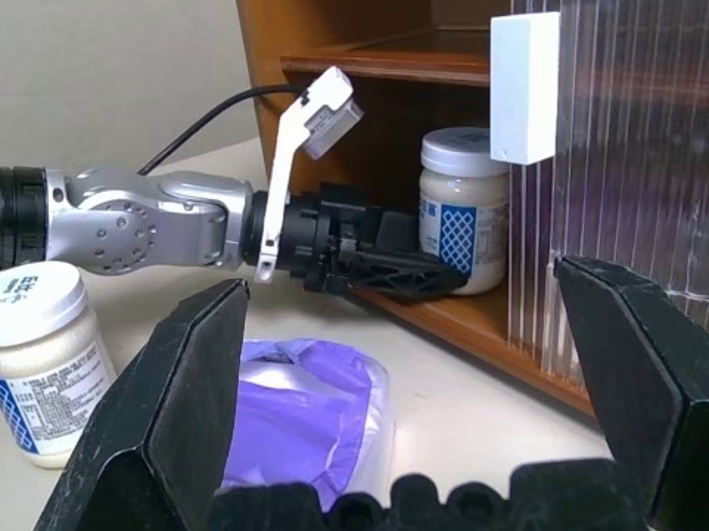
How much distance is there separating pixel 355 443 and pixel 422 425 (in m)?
0.088

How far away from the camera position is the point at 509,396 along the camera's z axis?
301mm

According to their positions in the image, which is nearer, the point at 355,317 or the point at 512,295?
the point at 512,295

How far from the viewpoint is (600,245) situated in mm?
246

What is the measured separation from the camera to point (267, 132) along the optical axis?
1.314 ft

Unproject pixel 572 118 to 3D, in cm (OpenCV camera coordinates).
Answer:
(8.8, -5.9, 23.6)

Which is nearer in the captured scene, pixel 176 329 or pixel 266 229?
pixel 176 329

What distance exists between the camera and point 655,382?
7.5 centimetres

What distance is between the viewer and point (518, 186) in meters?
0.262

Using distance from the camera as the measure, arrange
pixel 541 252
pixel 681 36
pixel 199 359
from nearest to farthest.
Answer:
pixel 199 359 < pixel 681 36 < pixel 541 252

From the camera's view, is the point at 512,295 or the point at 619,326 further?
the point at 512,295

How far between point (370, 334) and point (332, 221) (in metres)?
0.077

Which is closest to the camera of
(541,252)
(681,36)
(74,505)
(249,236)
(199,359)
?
(74,505)

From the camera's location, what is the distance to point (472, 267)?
0.333 m

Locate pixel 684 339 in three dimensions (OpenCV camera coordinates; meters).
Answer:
(0.043, 0.010, 0.077)

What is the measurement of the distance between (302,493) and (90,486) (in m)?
0.023

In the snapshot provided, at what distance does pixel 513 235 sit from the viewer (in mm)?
275

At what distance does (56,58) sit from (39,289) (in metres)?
0.745

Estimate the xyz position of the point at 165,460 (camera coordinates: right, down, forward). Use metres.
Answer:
(-0.023, 0.024, 0.071)

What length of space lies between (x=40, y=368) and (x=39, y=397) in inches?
0.67

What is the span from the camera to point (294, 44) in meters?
0.389

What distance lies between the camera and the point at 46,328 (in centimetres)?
25.6

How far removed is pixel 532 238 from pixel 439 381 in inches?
3.75
